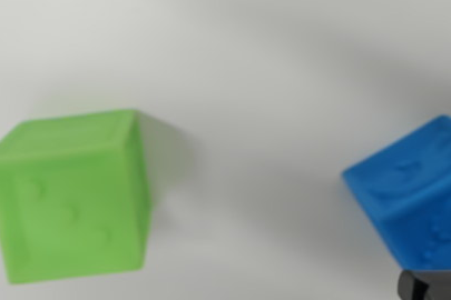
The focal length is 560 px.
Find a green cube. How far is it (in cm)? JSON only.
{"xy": [66, 178], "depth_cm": 20.8}
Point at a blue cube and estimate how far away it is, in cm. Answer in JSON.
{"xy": [444, 197], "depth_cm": 21.7}
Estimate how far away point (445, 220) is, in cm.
21.9
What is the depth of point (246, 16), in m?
0.246
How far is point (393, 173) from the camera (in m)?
0.241
